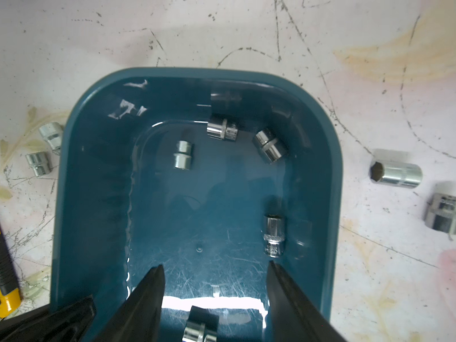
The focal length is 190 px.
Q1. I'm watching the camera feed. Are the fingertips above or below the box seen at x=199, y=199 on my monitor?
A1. below

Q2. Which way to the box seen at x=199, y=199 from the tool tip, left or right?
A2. left

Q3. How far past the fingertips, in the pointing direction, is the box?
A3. approximately 86 mm

